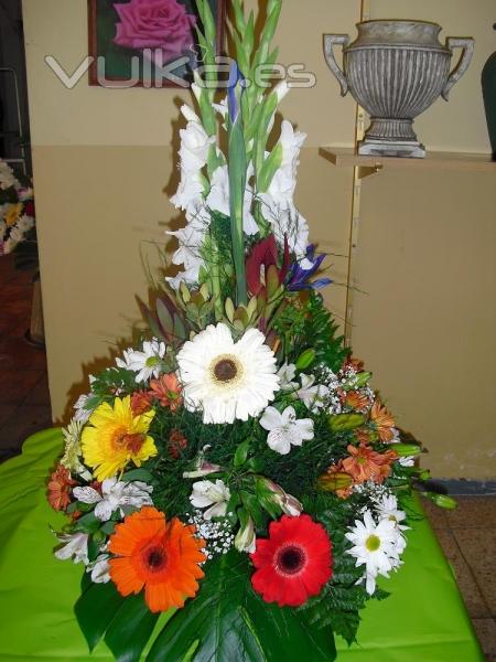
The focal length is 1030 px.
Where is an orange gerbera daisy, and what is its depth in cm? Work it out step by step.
Location: (157, 558)
Endpoints: (126, 518), (190, 597)
Apparent span = sqrt((190 - 126)^2 + (597 - 518)^2) = 102 px
Real span: about 11.2 cm
Distance = focal length * real span / apparent span = 1030 * 11.2 / 102 = 113.1 cm
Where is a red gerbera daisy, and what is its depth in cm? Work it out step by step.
Location: (292, 562)
Endpoints: (273, 601), (311, 519)
Apparent span = sqrt((311 - 273)^2 + (601 - 519)^2) = 90 px
Real span: about 10.0 cm
Distance = focal length * real span / apparent span = 1030 * 10.0 / 90 = 114.4 cm
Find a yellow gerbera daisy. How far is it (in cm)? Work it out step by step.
Location: (117, 438)
Endpoints: (92, 467), (150, 409)
Apparent span = sqrt((150 - 92)^2 + (467 - 409)^2) = 82 px
Real span: about 9.5 cm
Distance = focal length * real span / apparent span = 1030 * 9.5 / 82 = 119.3 cm
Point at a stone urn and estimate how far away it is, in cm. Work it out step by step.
Location: (396, 78)
Endpoints: (375, 153), (412, 21)
Apparent span = sqrt((412 - 375)^2 + (153 - 21)^2) = 137 px
Real span: about 24.4 cm
Distance = focal length * real span / apparent span = 1030 * 24.4 / 137 = 183.4 cm
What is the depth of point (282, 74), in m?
2.063
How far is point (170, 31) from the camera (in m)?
2.028
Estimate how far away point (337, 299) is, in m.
2.251
